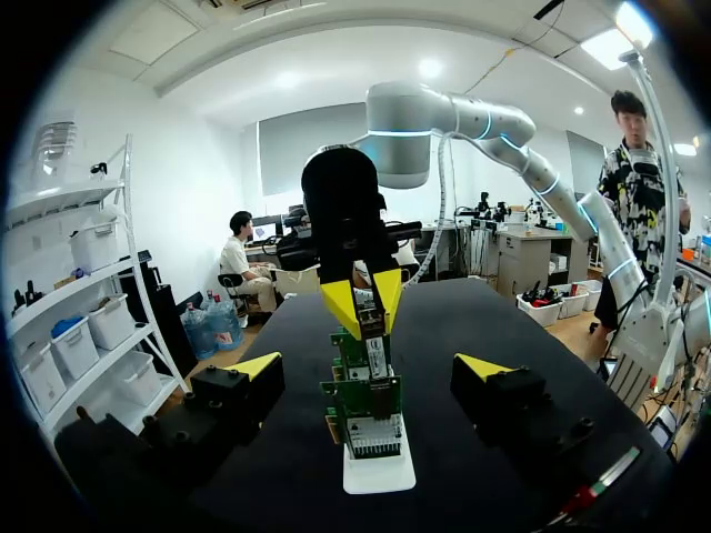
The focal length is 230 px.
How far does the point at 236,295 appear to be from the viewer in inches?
80.12

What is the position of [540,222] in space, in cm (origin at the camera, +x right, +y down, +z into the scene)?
(225.0, -63.6, 236.9)

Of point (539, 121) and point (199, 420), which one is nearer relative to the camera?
point (199, 420)

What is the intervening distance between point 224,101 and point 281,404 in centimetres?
302.0

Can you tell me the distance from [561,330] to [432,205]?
2.201 m

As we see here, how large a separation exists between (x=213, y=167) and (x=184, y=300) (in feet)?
5.644

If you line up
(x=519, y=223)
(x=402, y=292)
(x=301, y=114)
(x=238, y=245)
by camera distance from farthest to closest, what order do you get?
1. (x=301, y=114)
2. (x=519, y=223)
3. (x=238, y=245)
4. (x=402, y=292)

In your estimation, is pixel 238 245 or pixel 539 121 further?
pixel 539 121

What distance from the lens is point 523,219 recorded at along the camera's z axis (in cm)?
240.1

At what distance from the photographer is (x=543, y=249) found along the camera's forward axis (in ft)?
5.396

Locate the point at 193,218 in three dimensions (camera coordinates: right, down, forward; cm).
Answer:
(-196.3, -60.9, 208.0)

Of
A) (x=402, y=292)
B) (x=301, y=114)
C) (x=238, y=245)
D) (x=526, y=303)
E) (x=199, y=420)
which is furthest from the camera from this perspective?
(x=301, y=114)

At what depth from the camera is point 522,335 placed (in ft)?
1.338

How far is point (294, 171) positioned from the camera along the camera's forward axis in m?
2.956

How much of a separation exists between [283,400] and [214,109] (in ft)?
10.376

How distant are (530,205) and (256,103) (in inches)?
147.28

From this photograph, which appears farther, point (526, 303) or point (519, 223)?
point (519, 223)

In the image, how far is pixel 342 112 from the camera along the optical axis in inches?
105.79

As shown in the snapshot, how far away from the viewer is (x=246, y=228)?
2.027 metres

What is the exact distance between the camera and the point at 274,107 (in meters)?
2.356

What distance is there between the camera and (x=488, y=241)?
7.619 feet

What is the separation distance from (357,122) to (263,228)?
6.366 ft

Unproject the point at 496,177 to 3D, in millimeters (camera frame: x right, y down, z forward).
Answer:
(1868, -1367, 2808)
